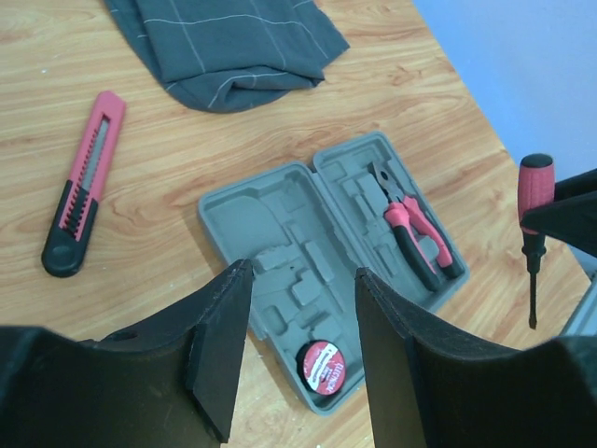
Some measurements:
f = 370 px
[request] How far to go forward till I'm level with the grey cloth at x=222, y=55 in cm? Roughly is fine.
[reply] 27
[request] Side offset from my fingertips to the grey cloth in cm? Roughly is fine. Count left as positive.
[reply] 8
[request] How far do the arm's fingertips sit from the grey case at x=310, y=224 in cm? Roughly is fine.
[reply] 21
